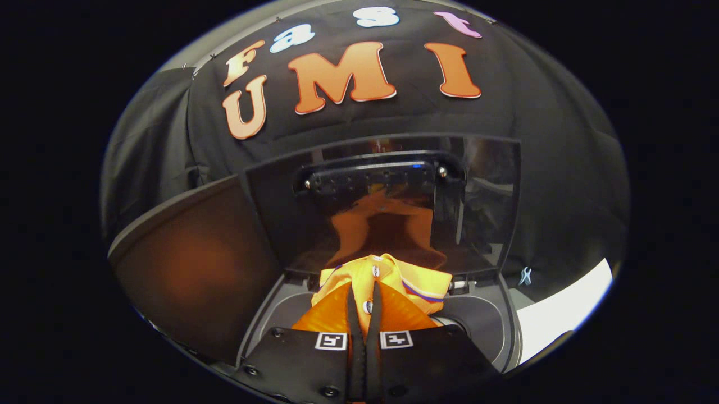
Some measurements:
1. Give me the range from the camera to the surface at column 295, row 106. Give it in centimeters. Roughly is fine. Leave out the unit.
55
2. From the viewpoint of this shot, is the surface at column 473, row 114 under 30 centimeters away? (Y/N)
N
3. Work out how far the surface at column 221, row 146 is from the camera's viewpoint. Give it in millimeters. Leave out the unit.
674
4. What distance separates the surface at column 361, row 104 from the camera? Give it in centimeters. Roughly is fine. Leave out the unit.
53
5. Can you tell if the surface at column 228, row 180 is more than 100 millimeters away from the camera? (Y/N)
Y
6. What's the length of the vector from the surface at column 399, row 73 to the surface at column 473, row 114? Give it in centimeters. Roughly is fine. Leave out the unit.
30
